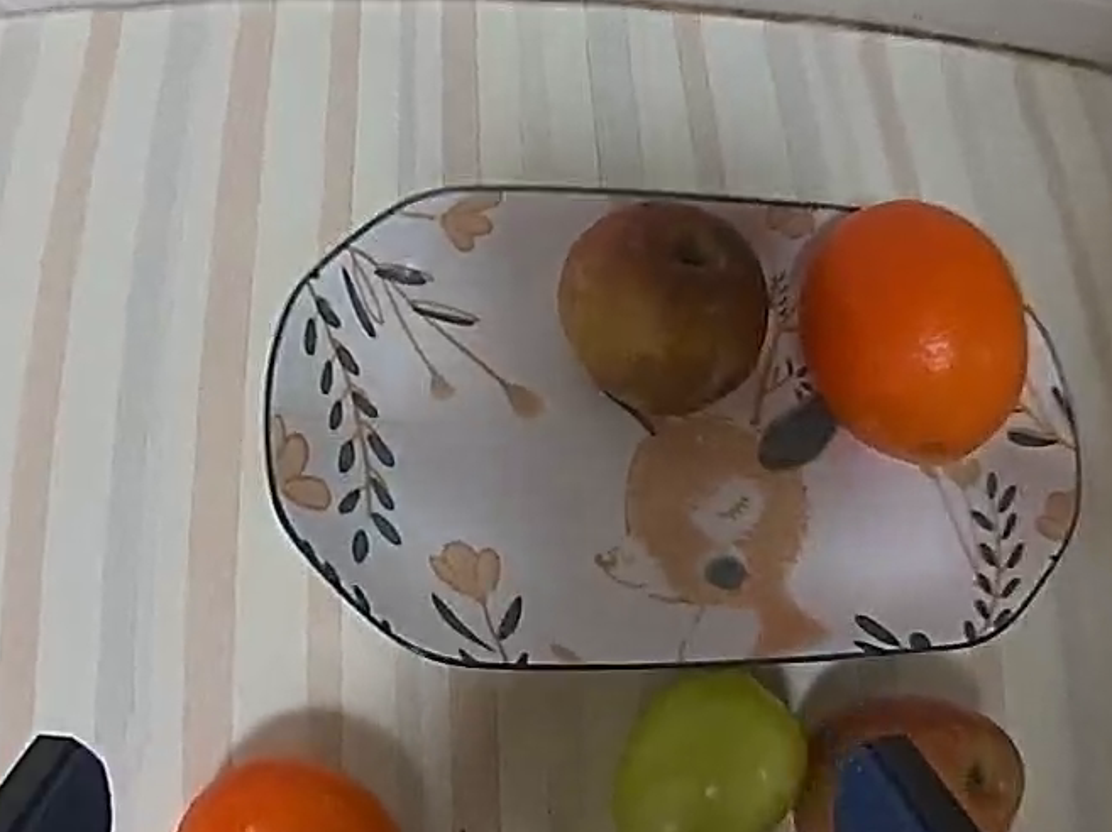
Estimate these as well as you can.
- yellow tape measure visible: no
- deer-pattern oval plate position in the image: column 511, row 562
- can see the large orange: yes
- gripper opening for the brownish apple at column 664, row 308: 2.4 in
